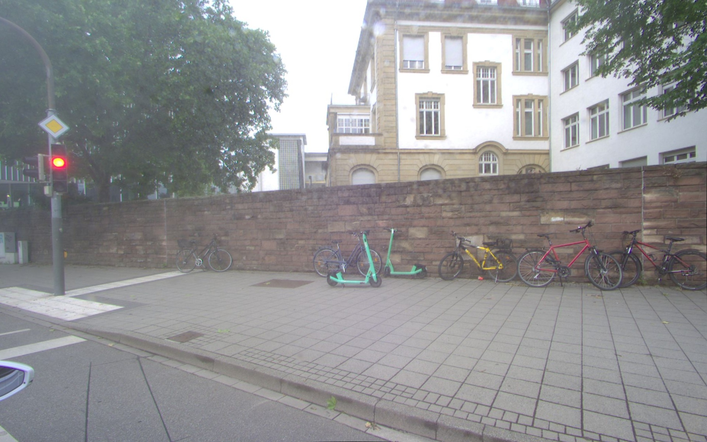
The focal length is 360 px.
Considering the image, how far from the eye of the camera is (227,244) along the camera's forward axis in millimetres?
11115

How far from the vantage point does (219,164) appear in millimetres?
19406

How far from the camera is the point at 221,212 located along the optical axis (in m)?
11.2

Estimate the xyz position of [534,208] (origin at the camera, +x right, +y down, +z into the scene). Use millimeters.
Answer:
(3874, -405, 7752)

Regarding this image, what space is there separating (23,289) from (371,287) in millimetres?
9114

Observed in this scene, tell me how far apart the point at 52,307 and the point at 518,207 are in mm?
9750

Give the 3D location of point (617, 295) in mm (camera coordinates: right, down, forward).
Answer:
(4659, 1145, 6387)

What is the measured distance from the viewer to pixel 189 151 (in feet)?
77.4

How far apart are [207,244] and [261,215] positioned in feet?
7.57

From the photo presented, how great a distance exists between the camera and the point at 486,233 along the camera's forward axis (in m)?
8.13

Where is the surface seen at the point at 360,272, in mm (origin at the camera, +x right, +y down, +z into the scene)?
(160, 1045, 8806)

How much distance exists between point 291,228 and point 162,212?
519 cm

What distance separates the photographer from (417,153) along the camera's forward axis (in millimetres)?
24247

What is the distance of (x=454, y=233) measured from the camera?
8.38 m

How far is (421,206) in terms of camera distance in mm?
8658

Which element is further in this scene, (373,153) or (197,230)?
(373,153)

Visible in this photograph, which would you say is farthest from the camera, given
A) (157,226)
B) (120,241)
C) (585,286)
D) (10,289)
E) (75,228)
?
(75,228)

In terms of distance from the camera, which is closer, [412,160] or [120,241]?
[120,241]

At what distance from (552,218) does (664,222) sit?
1904 mm

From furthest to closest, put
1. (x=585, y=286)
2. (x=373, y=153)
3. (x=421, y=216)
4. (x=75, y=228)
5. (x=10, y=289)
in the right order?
(x=373, y=153)
(x=75, y=228)
(x=10, y=289)
(x=421, y=216)
(x=585, y=286)

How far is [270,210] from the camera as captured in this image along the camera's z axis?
34.3ft

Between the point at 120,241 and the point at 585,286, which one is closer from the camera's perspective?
the point at 585,286

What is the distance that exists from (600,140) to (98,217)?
2519 cm
